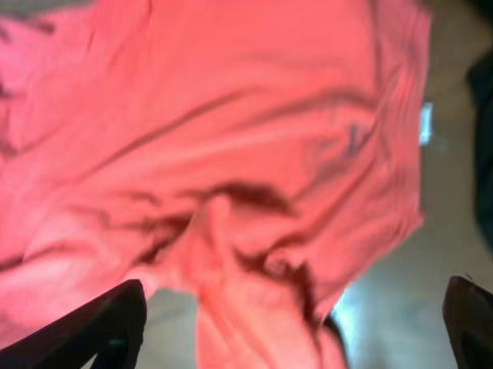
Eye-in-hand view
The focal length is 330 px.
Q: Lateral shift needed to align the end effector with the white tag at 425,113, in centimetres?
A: From here, 12.8 cm to the right.
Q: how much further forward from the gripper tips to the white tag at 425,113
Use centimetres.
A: I'd say 24.9 cm.
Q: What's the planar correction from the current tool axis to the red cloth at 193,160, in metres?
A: Move 0.111 m to the left and 0.060 m down.
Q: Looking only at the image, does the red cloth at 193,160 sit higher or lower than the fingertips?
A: In the image, the red cloth at 193,160 appears higher than the fingertips.
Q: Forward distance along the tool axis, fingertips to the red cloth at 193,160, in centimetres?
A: 27.6 cm.
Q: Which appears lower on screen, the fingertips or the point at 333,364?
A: In the picture, the point at 333,364 appears lower than the fingertips.
